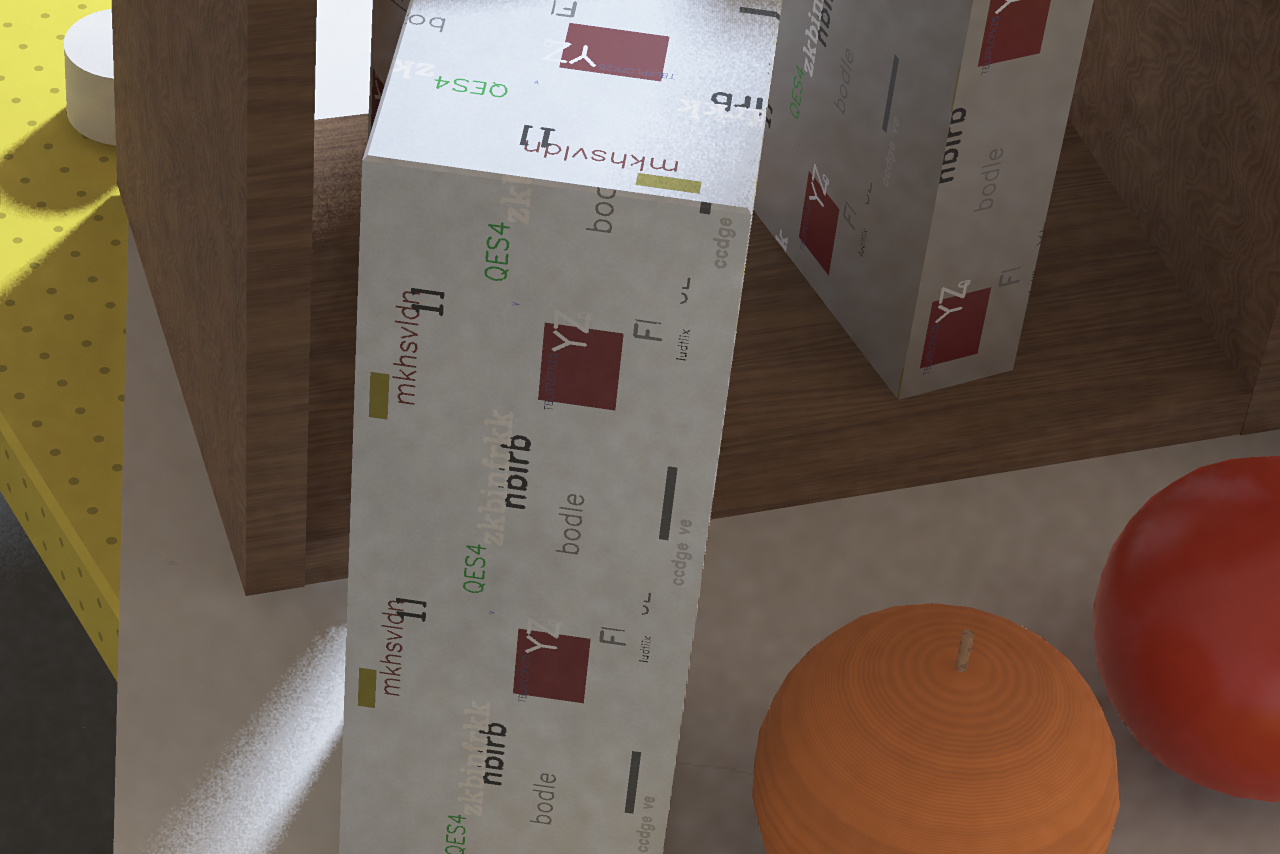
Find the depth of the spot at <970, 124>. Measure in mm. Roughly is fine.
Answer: 755mm
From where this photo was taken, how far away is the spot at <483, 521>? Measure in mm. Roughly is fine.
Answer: 623mm
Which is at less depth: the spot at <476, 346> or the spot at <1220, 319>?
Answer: The spot at <476, 346>
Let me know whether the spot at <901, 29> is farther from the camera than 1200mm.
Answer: No
